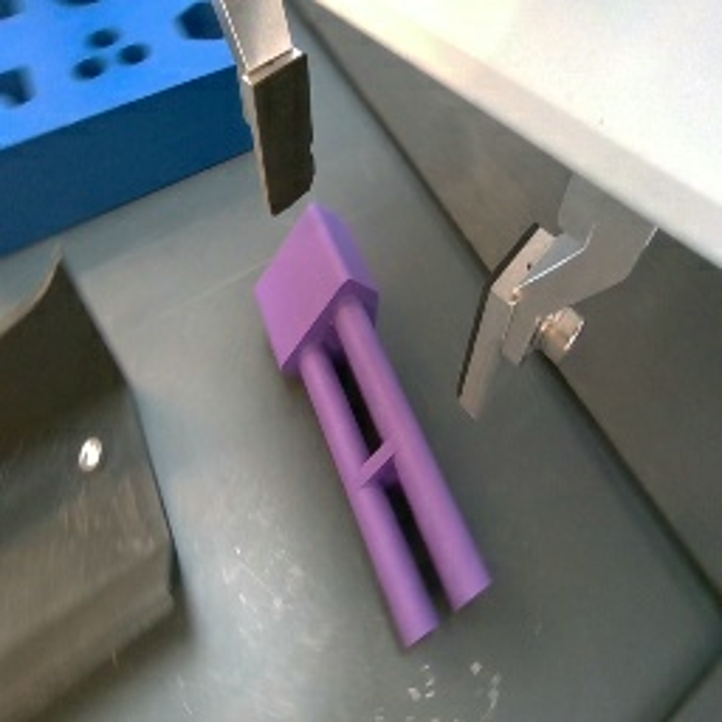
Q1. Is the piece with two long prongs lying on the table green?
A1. No, it's purple.

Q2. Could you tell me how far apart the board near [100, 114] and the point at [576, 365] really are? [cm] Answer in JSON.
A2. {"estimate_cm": 28.7}

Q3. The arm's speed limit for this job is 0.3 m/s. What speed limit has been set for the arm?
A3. The arm's speed limit is 0.3 m/s.

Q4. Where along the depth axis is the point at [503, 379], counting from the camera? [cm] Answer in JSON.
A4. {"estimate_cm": 24.4}

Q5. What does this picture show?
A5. A purple part with a block-shaped head and two long parallel rods lies on a grey surface near metal gripper fingers, with part of a blue block with holes in the top left corner.

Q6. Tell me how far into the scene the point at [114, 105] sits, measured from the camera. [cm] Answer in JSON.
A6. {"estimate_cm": 25.3}

